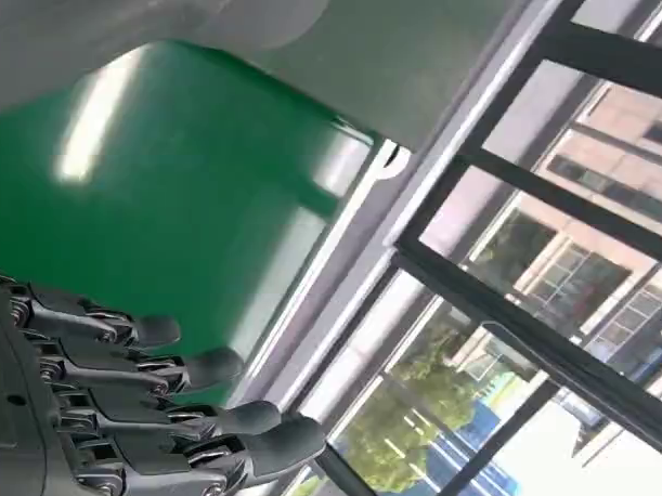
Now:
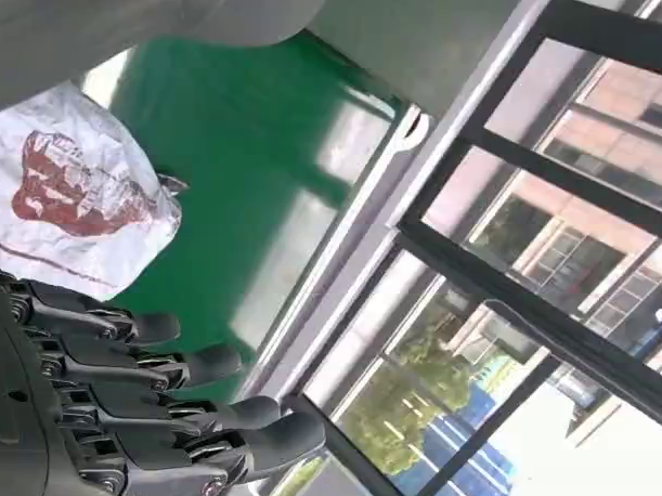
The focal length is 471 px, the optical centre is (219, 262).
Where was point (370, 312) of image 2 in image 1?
[370, 328]
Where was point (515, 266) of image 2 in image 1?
[518, 284]
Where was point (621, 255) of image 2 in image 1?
[626, 272]
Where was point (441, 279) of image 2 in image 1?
[440, 299]
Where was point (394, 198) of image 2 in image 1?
[392, 216]
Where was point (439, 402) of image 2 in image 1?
[440, 420]
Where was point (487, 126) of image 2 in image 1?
[484, 145]
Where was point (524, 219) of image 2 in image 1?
[528, 235]
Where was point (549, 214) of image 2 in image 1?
[554, 231]
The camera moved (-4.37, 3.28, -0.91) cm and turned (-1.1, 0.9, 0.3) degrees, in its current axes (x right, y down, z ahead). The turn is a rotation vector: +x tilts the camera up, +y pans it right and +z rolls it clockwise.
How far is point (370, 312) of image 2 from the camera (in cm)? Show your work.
In image 1: (370, 328)
Lens distortion: small
Without the rotation = (370, 328) rotated by (1.1, -0.9, -0.3) degrees = (362, 318)
Disparity in x = 362 − 370 = -8 px, too small to triangulate
Depth ≈ 254.7 cm
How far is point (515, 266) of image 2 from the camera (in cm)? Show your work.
In image 1: (518, 284)
Lens distortion: small
Without the rotation = (518, 284) rotated by (1.1, -0.9, -0.3) degrees = (508, 273)
Disparity in x = 508 − 515 = -7 px, too small to triangulate
Depth ≈ 217.9 cm
